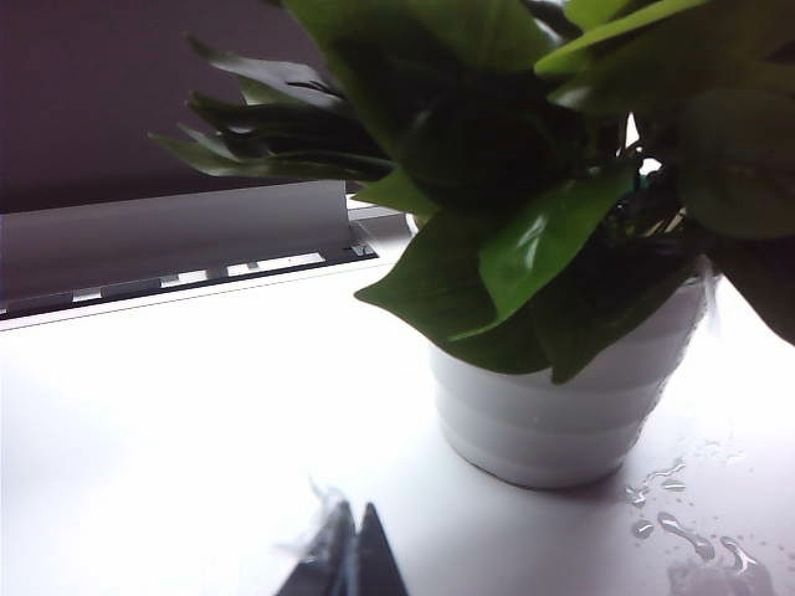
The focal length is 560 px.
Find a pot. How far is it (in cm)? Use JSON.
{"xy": [537, 433], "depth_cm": 27.6}
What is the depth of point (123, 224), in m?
0.524
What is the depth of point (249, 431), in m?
0.345
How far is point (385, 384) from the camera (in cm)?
38.9
